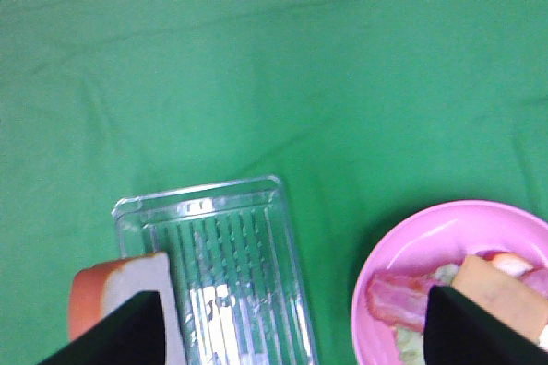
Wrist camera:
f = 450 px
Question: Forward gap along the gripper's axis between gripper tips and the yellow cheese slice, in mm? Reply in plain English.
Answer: About 216mm.

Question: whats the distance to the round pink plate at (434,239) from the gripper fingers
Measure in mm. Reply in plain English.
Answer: It measures 309mm.

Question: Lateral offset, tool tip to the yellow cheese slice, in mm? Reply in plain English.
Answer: Around 179mm to the right.

